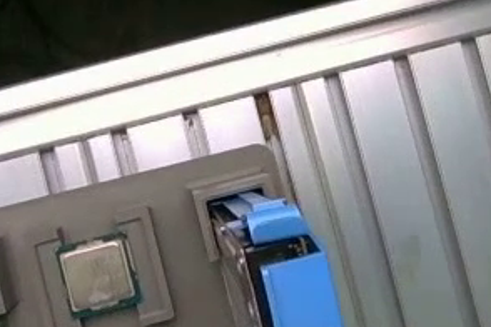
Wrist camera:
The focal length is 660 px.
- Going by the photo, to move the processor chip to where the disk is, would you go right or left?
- Right
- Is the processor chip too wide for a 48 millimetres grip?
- No
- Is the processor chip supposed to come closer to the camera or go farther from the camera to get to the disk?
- Closer
